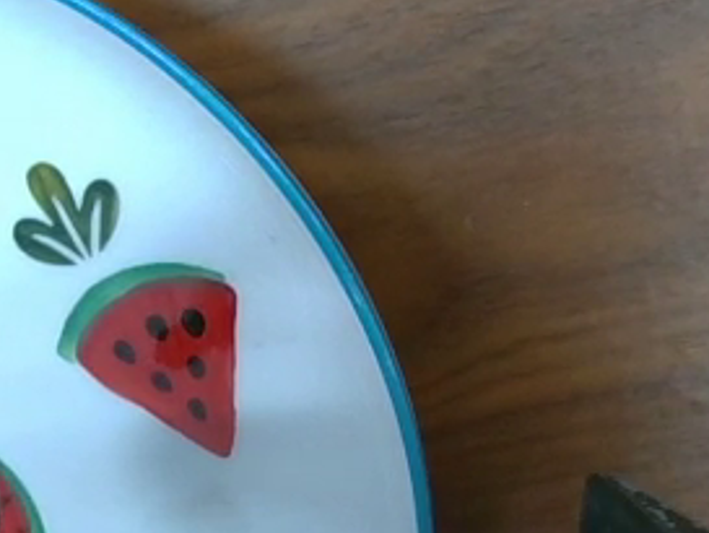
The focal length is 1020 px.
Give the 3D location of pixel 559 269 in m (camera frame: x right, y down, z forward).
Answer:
(0.038, 0.001, 0.188)

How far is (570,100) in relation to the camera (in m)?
0.182

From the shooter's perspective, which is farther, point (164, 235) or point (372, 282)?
point (372, 282)

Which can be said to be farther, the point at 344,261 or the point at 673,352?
the point at 673,352

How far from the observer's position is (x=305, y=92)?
189 mm

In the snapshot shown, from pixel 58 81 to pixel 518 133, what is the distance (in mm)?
80

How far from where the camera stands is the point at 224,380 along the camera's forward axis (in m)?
0.175

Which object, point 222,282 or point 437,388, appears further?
point 437,388

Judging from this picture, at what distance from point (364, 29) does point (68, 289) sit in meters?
0.070

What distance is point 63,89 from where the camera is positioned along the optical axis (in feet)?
0.546

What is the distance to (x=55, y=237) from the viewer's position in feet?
0.578

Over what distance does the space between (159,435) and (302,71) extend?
0.071 m

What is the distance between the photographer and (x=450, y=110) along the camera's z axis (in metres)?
0.186

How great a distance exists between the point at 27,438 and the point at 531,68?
0.115 meters

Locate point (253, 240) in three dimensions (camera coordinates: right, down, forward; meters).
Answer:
(-0.017, -0.004, 0.166)

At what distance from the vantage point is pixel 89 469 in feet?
0.616

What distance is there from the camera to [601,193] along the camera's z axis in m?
0.184

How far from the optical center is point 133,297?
0.176 m

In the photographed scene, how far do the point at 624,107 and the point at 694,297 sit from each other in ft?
0.120

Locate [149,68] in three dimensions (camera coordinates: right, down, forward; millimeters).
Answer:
(-32, -31, 161)

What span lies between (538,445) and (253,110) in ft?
0.275
